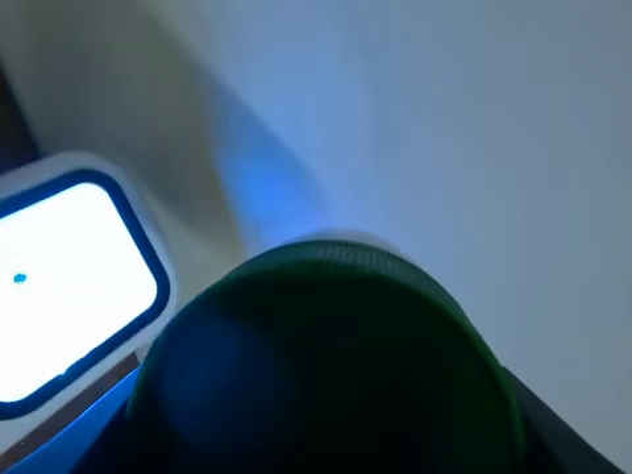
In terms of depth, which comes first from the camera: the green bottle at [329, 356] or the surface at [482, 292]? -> The green bottle at [329, 356].
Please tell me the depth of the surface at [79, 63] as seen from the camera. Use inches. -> 8.8 inches.
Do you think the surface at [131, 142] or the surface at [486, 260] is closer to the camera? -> The surface at [486, 260].
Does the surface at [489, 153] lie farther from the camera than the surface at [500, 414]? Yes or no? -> Yes.
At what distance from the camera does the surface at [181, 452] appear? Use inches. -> 2.6 inches.
